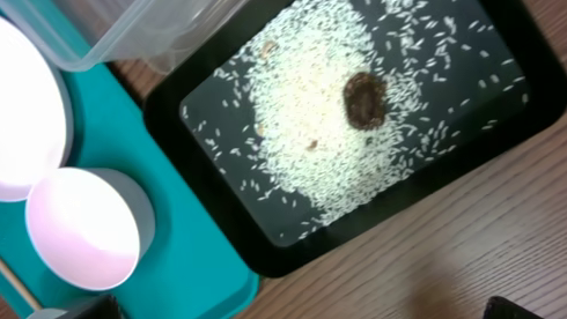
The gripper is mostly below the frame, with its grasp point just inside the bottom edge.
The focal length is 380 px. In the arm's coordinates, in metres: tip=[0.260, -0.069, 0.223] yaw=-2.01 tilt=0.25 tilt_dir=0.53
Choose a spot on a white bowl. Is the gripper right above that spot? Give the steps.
White bowl: pixel (0, 97)
Spot straight below the gripper: (359, 144)
Gap right in the image: about -0.355 m
Gap up in the image: about 0.031 m
Image right, in the arm's axes = (cos(yaw), sin(yaw)) = (cos(-2.01), sin(-2.01)) = (-0.425, -0.905)
Image up, in the arm's axes = (-sin(yaw), cos(yaw)) = (0.905, -0.425)
Move = gap right * image right + gap up * image up = -0.355 * (-0.425, -0.905) + 0.031 * (0.905, -0.425) = (0.179, 0.308) m
Target = tip + move = (0.260, -0.069) + (0.179, 0.308) = (0.439, 0.239) m
Length of the move = sqrt(0.179^2 + 0.308^2) = 0.356 m
Lined up (within 0.02 m)? 0.356 >= 0.02, so no
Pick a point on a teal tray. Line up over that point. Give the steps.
Teal tray: pixel (191, 286)
Spot straight below the gripper: (359, 144)
Gap right in the image: about -0.164 m
Gap up in the image: about -0.158 m
Image right, in the arm's axes = (cos(yaw), sin(yaw)) = (cos(-2.01), sin(-2.01)) = (-0.425, -0.905)
Image up, in the arm's axes = (-sin(yaw), cos(yaw)) = (0.905, -0.425)
Move = gap right * image right + gap up * image up = -0.164 * (-0.425, -0.905) + (-0.158) * (0.905, -0.425) = (-0.073, 0.216) m
Target = tip + move = (0.260, -0.069) + (-0.073, 0.216) = (0.187, 0.147) m
Length of the move = sqrt((-0.073)^2 + 0.216^2) = 0.228 m
Already lined up (within 0.02 m)? 0.228 >= 0.02, so no
